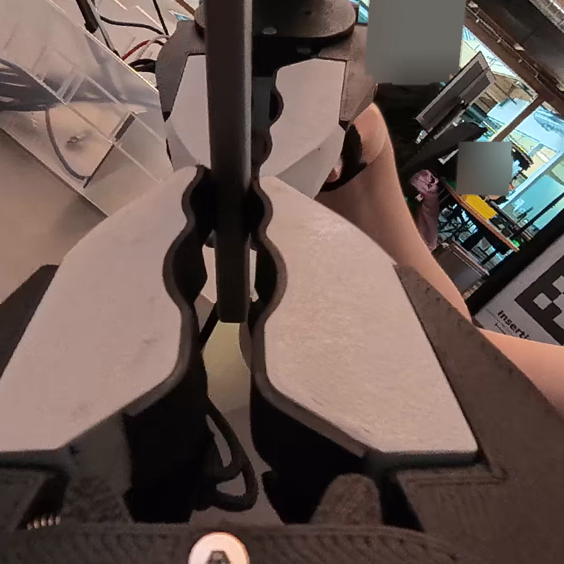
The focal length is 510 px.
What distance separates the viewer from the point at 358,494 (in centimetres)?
6.4

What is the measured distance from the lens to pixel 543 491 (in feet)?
0.220

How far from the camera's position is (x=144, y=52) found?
479mm

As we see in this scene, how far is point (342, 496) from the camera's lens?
64 mm

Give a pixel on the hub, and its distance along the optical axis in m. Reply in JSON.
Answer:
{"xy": [224, 12], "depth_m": 0.089}
